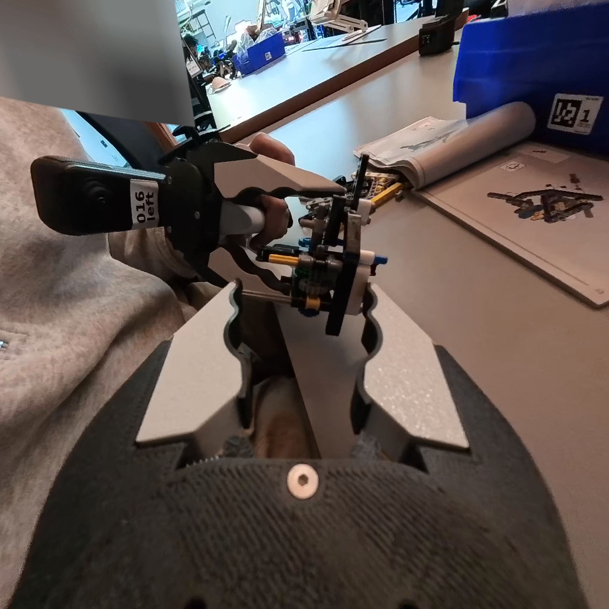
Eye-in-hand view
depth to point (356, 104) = 57.2 centimetres
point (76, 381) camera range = 14.3 centimetres
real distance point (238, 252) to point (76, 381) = 13.1 centimetres
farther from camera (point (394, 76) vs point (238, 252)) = point (394, 76)
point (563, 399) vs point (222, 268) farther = point (222, 268)
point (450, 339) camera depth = 17.4 centimetres
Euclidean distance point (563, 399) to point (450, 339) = 6.0 centimetres
